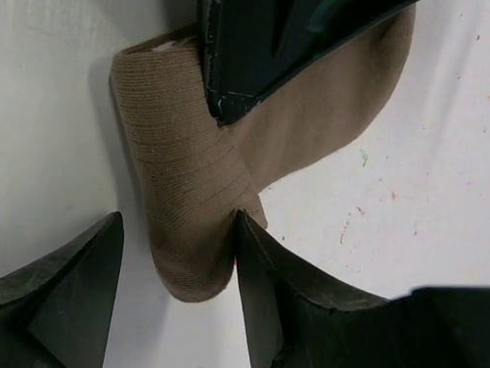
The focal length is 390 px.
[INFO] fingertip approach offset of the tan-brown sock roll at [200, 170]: 0.3in
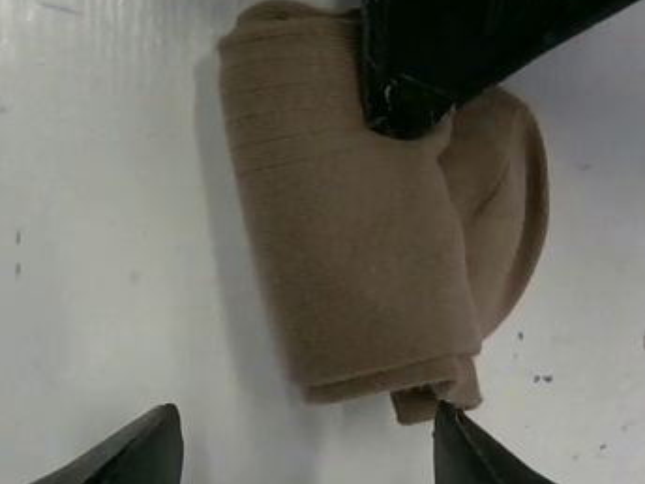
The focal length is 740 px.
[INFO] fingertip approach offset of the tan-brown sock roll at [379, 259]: 1.3in
